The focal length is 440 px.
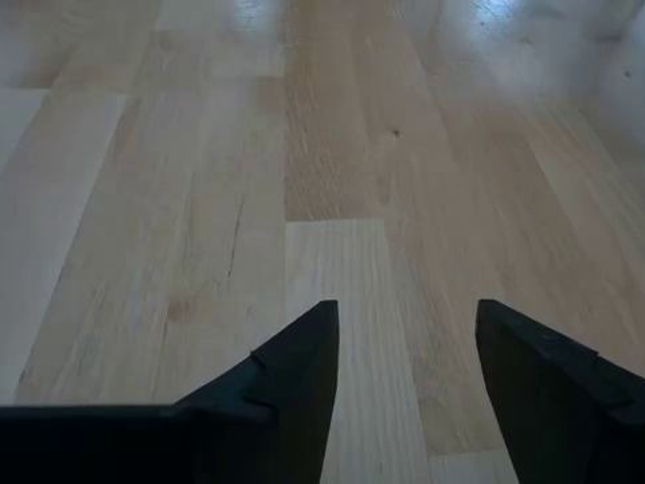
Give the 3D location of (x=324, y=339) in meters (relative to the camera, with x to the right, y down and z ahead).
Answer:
(0.001, 0.019, 0.084)

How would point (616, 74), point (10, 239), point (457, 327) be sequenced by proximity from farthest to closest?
point (616, 74), point (10, 239), point (457, 327)

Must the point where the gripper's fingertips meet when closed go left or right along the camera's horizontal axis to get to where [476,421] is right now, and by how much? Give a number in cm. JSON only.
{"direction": "right", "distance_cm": 3.0}

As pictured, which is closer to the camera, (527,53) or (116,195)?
(116,195)

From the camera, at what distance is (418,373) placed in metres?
0.151

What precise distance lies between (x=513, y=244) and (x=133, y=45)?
0.855 ft

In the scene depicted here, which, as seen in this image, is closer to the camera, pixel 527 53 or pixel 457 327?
pixel 457 327

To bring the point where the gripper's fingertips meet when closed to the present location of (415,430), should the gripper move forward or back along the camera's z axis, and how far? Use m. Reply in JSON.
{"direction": "forward", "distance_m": 0.031}

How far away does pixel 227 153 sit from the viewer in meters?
0.223

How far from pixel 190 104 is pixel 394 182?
0.124m

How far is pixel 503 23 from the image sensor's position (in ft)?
1.043

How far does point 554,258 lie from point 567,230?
0.066ft

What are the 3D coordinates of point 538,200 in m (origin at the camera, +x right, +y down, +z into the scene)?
(0.105, -0.020, 0.203)

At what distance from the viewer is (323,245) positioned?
0.614ft

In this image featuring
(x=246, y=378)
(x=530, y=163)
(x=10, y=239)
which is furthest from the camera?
(x=530, y=163)

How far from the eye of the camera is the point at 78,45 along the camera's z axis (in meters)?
0.289

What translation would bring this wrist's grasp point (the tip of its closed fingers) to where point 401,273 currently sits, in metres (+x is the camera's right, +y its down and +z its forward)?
(0.011, -0.006, 0.070)

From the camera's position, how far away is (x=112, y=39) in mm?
293

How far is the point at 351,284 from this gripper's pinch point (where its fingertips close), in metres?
0.068

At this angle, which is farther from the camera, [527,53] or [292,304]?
[527,53]

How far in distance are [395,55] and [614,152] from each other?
0.147 meters

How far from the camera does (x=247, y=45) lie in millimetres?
291

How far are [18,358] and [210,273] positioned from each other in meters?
0.068

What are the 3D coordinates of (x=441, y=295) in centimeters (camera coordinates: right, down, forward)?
(4.8, 2.1, 17.1)

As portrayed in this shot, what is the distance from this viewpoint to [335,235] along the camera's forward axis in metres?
0.190

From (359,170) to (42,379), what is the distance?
15.1 centimetres

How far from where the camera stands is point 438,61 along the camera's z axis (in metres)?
0.282
